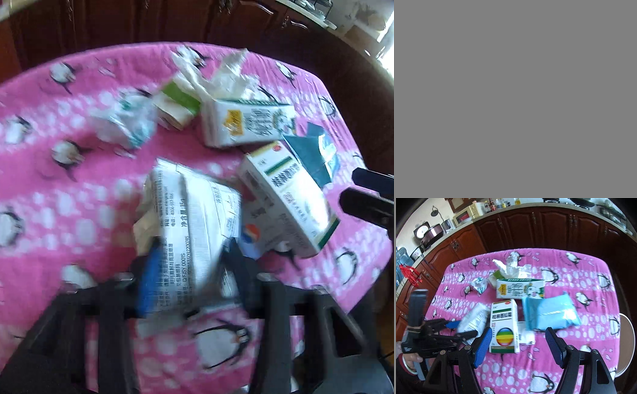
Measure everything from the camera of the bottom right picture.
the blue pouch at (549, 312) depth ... 162 millimetres.
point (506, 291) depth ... 223 millimetres.
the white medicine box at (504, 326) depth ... 165 millimetres.
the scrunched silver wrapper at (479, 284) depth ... 273 millimetres.
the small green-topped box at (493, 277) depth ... 277 millimetres.
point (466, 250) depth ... 870 millimetres.
